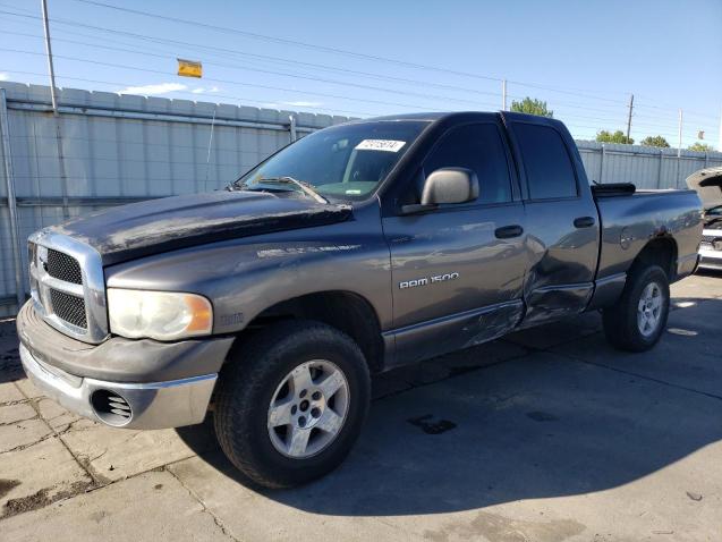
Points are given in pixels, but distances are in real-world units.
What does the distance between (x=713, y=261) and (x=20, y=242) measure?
9934 millimetres

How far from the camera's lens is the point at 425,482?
10.4 ft

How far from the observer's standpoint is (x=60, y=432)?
3.79m

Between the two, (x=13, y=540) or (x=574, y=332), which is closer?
(x=13, y=540)

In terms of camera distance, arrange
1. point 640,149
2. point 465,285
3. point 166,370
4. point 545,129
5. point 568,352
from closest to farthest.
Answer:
point 166,370 < point 465,285 < point 545,129 < point 568,352 < point 640,149

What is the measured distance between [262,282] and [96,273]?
2.40 ft

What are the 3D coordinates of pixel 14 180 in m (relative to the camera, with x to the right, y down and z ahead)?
(-3.93, -1.02, 6.70)

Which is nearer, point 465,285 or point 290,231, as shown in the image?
point 290,231

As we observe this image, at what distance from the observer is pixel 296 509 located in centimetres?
291

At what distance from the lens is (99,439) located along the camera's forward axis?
3682 mm

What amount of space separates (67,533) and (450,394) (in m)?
2.67

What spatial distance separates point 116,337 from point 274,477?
103 cm

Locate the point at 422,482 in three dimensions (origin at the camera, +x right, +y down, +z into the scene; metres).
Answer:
(0.33, 1.13, 3.16)

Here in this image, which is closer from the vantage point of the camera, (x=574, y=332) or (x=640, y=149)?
(x=574, y=332)

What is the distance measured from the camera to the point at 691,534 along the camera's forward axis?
8.89ft

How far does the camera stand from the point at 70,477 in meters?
3.22

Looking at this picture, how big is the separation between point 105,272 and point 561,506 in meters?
2.44

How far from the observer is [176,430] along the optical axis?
150 inches

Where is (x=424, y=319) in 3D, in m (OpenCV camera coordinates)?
(0.38, 0.29, 3.52)

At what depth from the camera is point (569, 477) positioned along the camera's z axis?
126 inches

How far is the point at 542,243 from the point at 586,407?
1.21m

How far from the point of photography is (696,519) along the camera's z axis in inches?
111

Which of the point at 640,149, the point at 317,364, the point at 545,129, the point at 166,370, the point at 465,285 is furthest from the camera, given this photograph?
the point at 640,149
